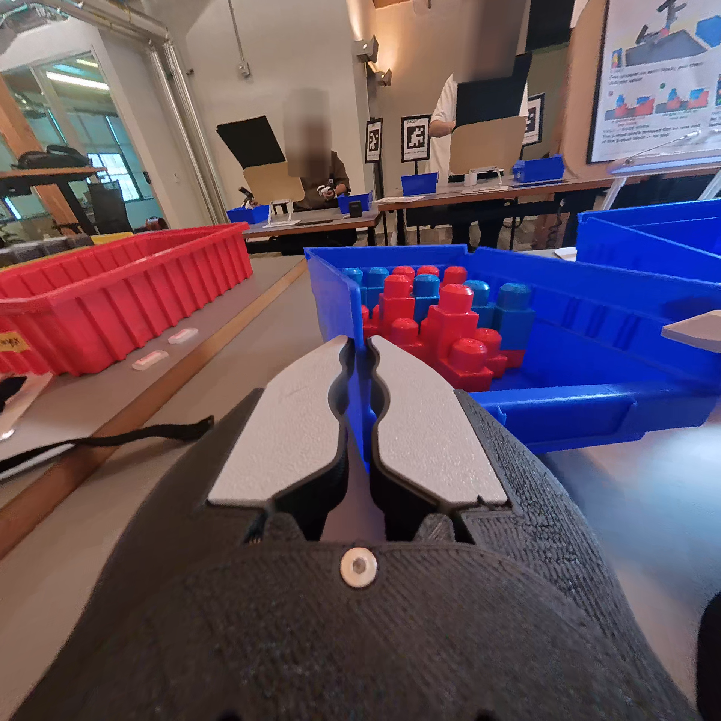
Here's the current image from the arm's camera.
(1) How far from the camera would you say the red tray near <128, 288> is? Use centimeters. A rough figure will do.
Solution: 39 cm from the camera.
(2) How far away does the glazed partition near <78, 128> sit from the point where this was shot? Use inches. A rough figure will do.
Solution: Maybe 165 in.
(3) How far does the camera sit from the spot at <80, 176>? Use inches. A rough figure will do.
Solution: 92 in or so.
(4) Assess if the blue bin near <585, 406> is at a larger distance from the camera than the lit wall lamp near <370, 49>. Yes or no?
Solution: No.
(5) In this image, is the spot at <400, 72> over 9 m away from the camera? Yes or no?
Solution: No.
